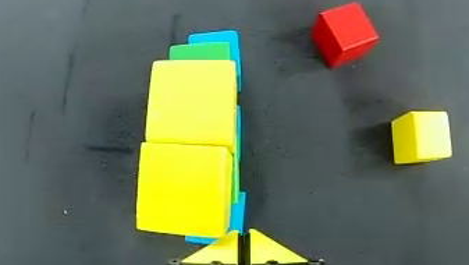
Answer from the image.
Q1. With y measured upward from the image's bottom edge, is the y of the red cube located at <345, 35> less than the y of the placed yellow cube located at <191, 109>?
A1. No.

Q2. Suppose the red cube located at <345, 35> and the placed yellow cube located at <191, 109> trade spots. Would the red cube located at <345, 35> then be the one farther right in the image?
A2. No.

Q3. Were the two exactly the same model, which would appear tinier in this gripper's view, the red cube located at <345, 35> or the placed yellow cube located at <191, 109>?
A3. The red cube.

Q4. Which object has less sideways clearance from the picture's left border, the red cube located at <345, 35> or the placed yellow cube located at <191, 109>?
A4. The placed yellow cube.

Q5. Reading the image line by line, starting at the top like a page of text, which of the placed yellow cube located at <191, 109> or the red cube located at <345, 35> comes earlier?
A5. The red cube.

